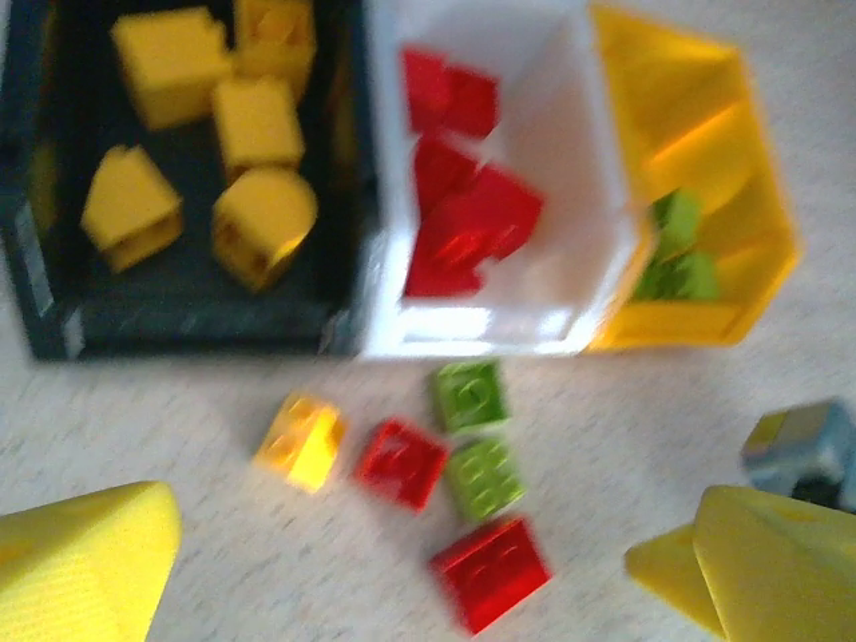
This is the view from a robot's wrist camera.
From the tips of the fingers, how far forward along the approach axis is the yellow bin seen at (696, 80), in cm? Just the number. 29.9
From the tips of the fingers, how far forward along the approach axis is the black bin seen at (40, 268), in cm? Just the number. 8.4
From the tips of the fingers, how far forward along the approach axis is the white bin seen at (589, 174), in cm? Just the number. 19.5
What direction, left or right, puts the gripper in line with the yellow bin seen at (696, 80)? right
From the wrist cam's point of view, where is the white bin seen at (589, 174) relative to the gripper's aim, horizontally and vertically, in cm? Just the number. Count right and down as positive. +7.5, -2.0
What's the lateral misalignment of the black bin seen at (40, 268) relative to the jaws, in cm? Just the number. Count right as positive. -12.6
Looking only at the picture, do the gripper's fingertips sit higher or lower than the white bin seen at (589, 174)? lower
